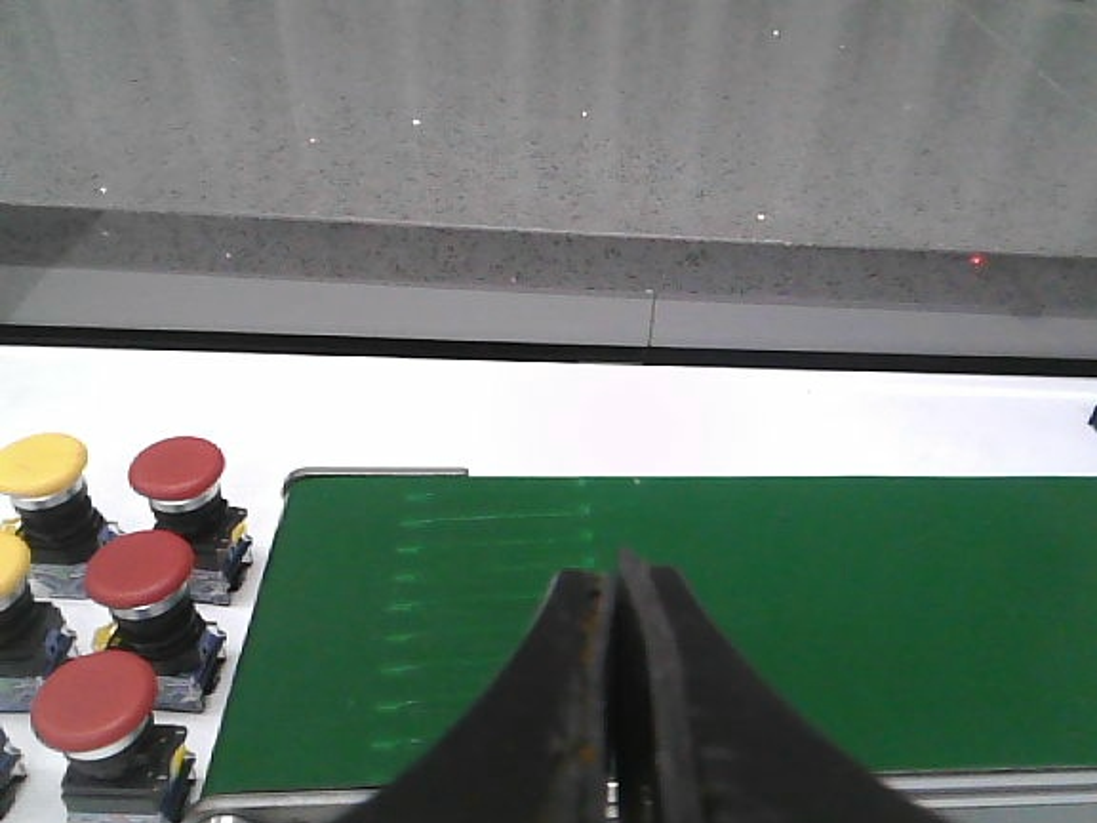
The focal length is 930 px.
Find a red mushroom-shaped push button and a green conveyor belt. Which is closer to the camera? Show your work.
Red mushroom-shaped push button: pixel (90, 709), depth ≈ 31.0 cm
Green conveyor belt: pixel (955, 623), depth ≈ 37.1 cm
Compare the depths: 31.0 < 37.1
Answer: red mushroom-shaped push button
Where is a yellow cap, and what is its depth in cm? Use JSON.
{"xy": [40, 465], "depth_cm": 39.8}
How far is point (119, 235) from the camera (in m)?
0.545
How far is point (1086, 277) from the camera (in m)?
0.581
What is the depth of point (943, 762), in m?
0.323
